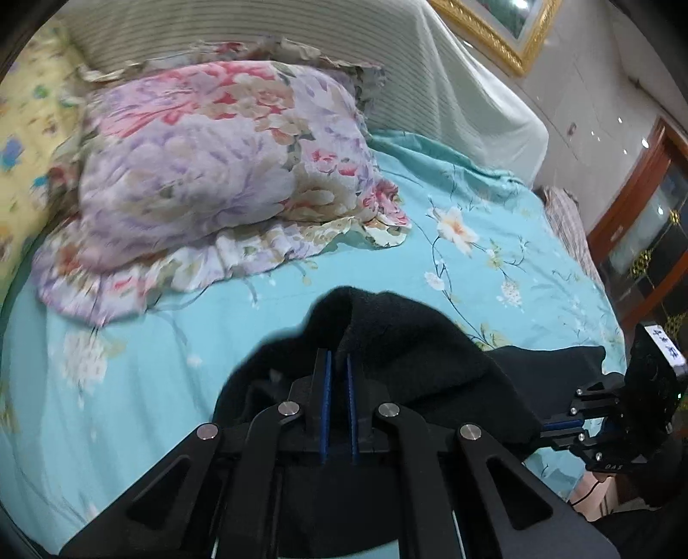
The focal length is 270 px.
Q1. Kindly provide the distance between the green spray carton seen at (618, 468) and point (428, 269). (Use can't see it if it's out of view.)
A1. can't see it

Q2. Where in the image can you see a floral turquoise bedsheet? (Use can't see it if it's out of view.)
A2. (495, 267)

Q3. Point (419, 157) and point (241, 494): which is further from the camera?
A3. Point (419, 157).

